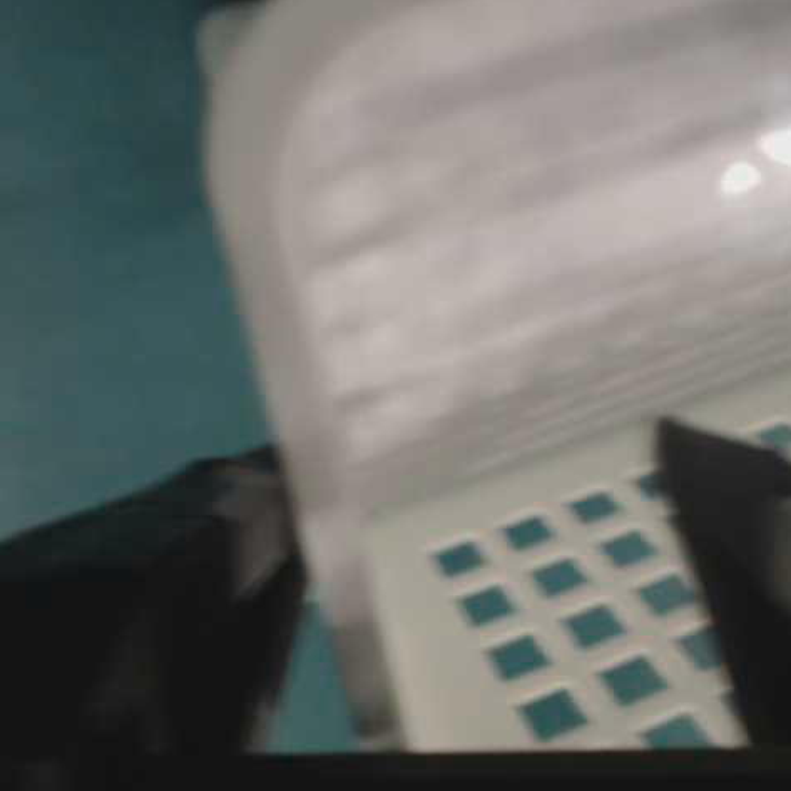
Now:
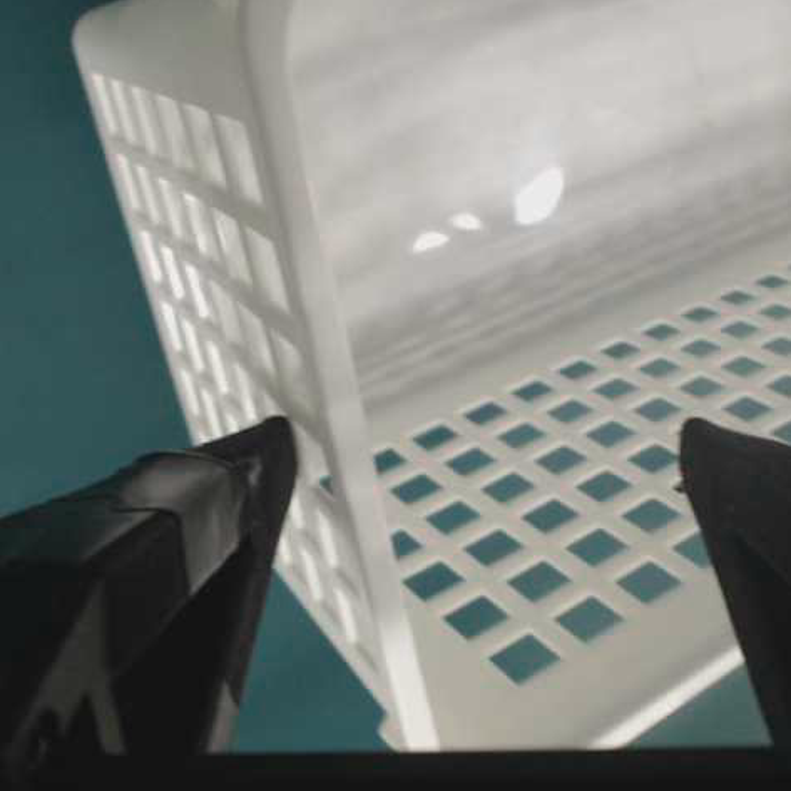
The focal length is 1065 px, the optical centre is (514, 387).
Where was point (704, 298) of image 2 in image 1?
out of view
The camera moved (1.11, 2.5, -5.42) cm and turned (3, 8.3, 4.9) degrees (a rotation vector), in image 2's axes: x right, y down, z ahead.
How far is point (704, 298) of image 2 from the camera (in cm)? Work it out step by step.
Match in image 1: out of view, so can't triangulate
Depth ≈ 31.6 cm
